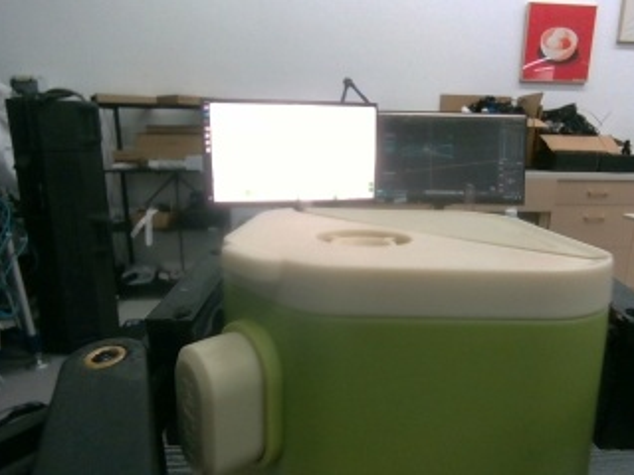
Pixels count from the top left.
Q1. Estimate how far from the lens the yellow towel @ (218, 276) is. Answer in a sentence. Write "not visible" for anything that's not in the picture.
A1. not visible

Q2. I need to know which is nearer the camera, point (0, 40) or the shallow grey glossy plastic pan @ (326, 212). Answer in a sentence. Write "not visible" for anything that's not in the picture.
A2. not visible

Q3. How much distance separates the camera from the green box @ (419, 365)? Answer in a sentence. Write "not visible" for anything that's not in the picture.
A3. I'd estimate 0.06 m.

